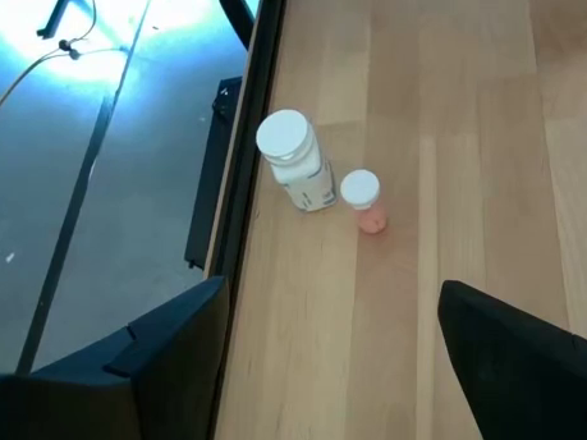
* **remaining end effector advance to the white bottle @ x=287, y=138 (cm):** 19.6
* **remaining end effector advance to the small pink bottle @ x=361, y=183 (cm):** 17.8
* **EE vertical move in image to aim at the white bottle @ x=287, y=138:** up
